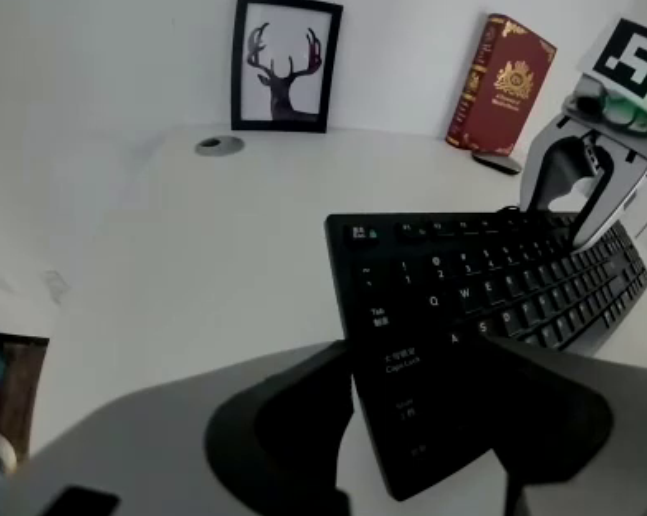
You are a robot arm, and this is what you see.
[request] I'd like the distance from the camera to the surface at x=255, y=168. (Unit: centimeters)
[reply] Estimated at 29.8 centimeters.
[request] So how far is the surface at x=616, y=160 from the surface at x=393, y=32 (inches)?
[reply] Looks like 14.9 inches.
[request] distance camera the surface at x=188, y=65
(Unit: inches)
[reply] I'd say 12.1 inches.
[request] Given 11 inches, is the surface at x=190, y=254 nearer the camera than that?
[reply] Yes.
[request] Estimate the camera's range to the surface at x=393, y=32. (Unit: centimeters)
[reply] I'd estimate 29.0 centimeters.
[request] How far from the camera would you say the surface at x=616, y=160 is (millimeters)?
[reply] It's roughly 87 millimeters from the lens.
